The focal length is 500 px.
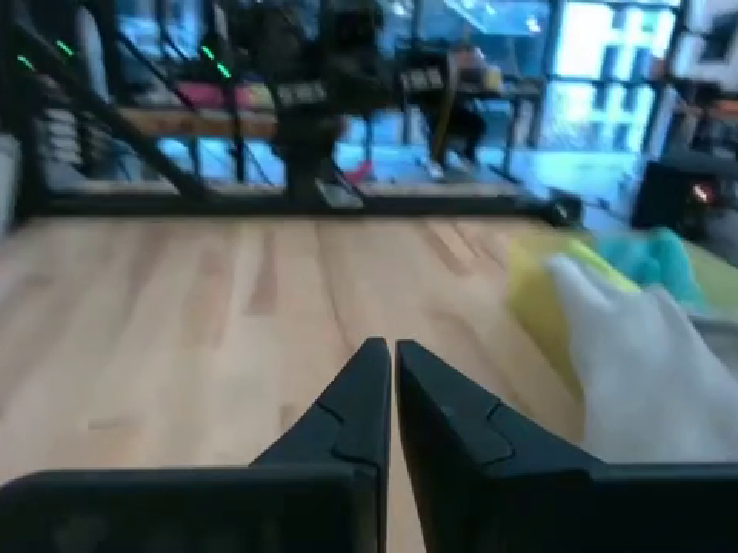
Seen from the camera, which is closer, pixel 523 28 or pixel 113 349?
pixel 113 349

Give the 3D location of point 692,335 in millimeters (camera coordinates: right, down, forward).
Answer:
(174, 32, 272)

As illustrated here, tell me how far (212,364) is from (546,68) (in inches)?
173.23

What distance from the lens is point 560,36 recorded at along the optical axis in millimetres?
3987

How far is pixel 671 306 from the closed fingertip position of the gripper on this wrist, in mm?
248

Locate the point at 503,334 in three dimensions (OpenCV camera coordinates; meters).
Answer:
(0.116, 0.050, 0.437)

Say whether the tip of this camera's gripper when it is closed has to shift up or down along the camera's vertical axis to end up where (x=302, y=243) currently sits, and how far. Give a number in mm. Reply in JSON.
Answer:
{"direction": "up", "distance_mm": 59}

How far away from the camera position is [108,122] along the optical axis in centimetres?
58.7

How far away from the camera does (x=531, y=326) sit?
449 millimetres

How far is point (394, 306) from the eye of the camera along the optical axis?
471mm

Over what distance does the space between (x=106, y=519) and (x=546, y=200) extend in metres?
0.798

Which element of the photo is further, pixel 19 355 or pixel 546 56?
pixel 546 56

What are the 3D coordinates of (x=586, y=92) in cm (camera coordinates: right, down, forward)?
(181.1, -153.2, 419.0)

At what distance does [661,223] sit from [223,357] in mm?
3583

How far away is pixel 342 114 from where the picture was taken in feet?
1.660

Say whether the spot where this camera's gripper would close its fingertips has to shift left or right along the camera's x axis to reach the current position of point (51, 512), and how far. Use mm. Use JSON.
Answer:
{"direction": "left", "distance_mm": 30}

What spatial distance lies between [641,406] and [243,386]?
24.2 centimetres

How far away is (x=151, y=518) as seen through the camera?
0.035m

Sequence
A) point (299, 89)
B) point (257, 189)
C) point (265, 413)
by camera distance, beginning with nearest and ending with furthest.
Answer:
point (265, 413), point (299, 89), point (257, 189)

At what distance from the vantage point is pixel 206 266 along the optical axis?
1.719 ft

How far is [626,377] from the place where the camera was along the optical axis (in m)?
0.274

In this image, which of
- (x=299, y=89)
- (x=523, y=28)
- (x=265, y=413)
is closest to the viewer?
(x=265, y=413)

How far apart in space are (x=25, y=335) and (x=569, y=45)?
4.517m

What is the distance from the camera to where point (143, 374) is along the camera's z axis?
347 millimetres

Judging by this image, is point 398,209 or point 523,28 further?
point 523,28

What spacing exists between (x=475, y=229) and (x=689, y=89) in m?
3.862

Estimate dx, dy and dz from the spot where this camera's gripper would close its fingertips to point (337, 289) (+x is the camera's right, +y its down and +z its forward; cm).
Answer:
(-3.9, -0.5, 38.9)
